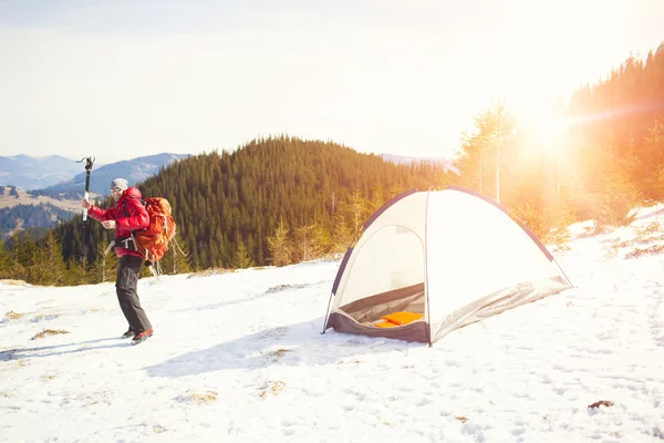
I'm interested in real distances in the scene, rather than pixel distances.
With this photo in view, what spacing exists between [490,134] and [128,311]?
23584mm

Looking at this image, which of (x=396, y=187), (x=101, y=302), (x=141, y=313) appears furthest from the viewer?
(x=396, y=187)

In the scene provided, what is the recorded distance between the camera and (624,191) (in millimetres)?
17453

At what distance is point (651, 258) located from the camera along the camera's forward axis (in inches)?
388

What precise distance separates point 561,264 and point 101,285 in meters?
18.7

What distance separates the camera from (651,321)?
5895 mm

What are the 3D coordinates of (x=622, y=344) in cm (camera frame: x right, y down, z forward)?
(395, 168, 528)

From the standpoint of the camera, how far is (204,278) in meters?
17.4

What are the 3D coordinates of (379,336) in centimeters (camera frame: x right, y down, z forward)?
(85, 208, 706)

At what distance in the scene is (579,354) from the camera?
5227mm

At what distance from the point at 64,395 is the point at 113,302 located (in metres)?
8.60

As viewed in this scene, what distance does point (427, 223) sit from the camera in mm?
7113

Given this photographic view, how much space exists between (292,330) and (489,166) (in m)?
21.4

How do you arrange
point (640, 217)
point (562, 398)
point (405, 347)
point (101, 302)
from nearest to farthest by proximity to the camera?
point (562, 398) → point (405, 347) → point (101, 302) → point (640, 217)

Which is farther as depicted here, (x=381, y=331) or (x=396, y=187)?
(x=396, y=187)

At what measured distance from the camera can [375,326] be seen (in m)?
7.50

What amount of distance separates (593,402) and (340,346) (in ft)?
12.6

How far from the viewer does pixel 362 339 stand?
279 inches

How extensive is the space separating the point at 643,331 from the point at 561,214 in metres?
11.7

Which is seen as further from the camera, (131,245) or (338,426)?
(131,245)

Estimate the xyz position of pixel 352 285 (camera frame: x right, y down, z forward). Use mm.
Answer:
(432, 1343, 8195)

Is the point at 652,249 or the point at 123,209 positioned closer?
the point at 123,209

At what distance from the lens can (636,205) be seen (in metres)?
19.8
